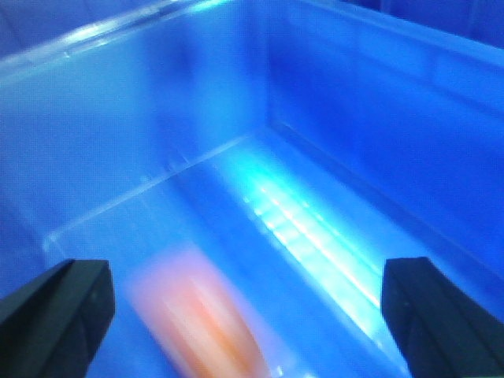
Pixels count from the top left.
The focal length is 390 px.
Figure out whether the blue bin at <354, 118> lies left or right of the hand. right
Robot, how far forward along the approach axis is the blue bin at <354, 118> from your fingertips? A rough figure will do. 10 in
